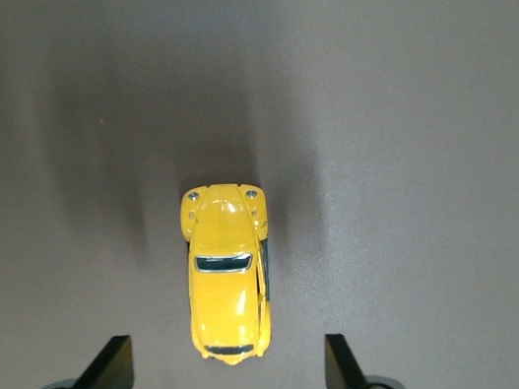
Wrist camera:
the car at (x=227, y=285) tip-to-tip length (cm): 9
